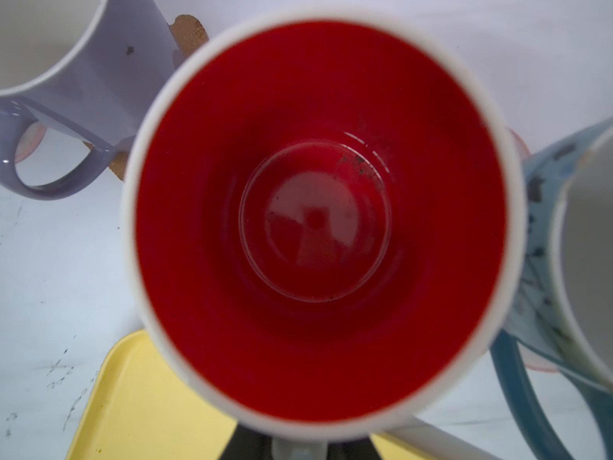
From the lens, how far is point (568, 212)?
2.93 inches

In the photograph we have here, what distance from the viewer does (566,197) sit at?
2.87 inches

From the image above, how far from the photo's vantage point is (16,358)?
0.596 feet

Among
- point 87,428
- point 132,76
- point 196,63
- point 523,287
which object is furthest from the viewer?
point 87,428

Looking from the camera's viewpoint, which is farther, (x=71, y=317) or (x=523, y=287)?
(x=71, y=317)

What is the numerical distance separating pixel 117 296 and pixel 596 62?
36.6cm

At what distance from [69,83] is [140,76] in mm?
31

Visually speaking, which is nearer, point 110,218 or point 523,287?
point 523,287

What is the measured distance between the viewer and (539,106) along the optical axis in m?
0.18

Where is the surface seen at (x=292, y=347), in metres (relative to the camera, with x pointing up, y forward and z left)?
(-0.035, 0.085, 0.005)

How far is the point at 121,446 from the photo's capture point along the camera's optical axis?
0.17m

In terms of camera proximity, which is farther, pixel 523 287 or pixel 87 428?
pixel 87 428

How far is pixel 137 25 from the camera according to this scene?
108 millimetres

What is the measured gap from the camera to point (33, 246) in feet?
0.61

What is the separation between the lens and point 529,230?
79 mm

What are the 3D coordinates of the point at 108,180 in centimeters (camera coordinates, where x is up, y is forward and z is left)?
(3.5, 18.6, 14.8)

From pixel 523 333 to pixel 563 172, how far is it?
0.05 metres

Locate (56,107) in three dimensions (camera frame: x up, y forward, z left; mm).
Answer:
(50, 106, 110)

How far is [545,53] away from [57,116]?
0.30 metres

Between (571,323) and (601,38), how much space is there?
226mm

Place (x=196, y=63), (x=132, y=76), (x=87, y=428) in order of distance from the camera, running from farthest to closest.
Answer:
(x=87, y=428) → (x=132, y=76) → (x=196, y=63)

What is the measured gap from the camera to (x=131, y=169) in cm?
5.5

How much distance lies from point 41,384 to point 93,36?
0.724 feet
